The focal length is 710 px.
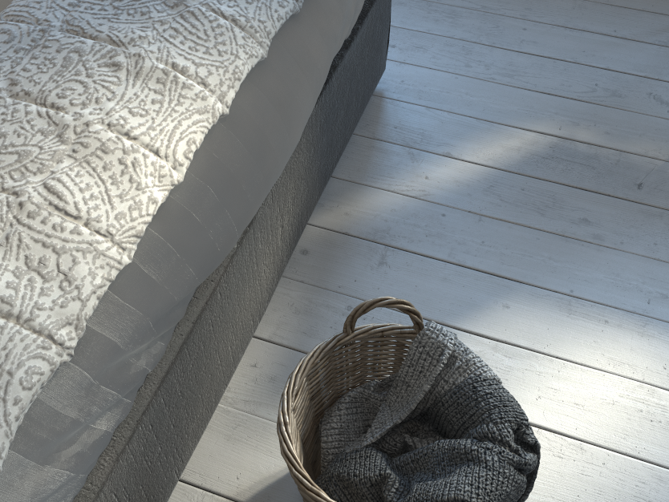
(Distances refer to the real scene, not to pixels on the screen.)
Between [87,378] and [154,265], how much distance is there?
166mm

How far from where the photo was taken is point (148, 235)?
35.1 inches

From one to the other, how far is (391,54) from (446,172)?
472 mm

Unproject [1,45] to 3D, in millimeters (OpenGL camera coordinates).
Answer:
(-461, 285, -979)

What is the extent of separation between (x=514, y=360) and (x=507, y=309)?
118 millimetres

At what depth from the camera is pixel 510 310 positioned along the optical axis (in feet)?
4.75

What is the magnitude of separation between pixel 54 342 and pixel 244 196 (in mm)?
378

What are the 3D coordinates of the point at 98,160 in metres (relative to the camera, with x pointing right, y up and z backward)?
(-0.29, 0.11, -0.87)

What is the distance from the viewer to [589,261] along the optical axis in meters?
1.53

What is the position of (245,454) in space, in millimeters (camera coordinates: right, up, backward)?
(-158, -359, -1240)

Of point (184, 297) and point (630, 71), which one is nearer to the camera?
point (184, 297)

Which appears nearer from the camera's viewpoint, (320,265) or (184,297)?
(184,297)

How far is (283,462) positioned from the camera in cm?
123

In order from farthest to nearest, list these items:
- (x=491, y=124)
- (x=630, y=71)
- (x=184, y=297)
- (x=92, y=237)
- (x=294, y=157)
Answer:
1. (x=630, y=71)
2. (x=491, y=124)
3. (x=294, y=157)
4. (x=184, y=297)
5. (x=92, y=237)

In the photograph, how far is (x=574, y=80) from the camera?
6.29 feet

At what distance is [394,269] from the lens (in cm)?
151

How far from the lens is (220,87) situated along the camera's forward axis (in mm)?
1004

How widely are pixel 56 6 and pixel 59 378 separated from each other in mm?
575

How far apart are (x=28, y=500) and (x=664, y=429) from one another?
107cm

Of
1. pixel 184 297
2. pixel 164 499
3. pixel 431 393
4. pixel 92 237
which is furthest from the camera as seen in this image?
pixel 164 499

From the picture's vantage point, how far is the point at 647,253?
5.08ft

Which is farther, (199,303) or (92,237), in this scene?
(199,303)

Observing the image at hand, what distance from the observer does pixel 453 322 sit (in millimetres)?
1427
